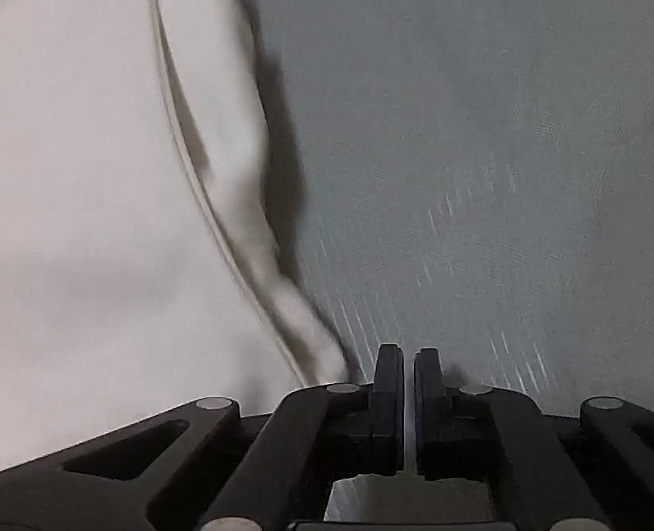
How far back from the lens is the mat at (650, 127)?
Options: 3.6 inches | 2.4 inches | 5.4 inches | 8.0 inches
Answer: 8.0 inches
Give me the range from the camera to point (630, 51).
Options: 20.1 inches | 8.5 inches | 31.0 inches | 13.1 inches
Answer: 8.5 inches
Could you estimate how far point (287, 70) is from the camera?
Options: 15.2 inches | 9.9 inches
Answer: 9.9 inches
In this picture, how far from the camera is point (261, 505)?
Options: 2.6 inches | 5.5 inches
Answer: 2.6 inches
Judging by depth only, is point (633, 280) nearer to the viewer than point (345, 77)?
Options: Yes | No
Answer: Yes
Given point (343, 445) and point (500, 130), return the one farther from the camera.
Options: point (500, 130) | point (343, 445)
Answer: point (500, 130)
